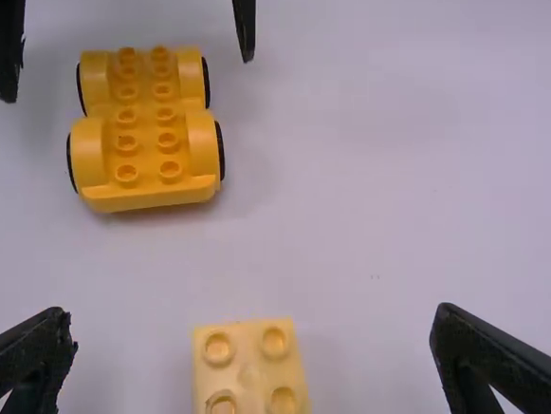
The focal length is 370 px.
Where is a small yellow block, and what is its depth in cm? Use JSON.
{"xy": [249, 371], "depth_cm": 10.5}
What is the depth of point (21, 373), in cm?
7.5
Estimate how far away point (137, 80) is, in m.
0.177
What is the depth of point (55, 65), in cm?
21.8
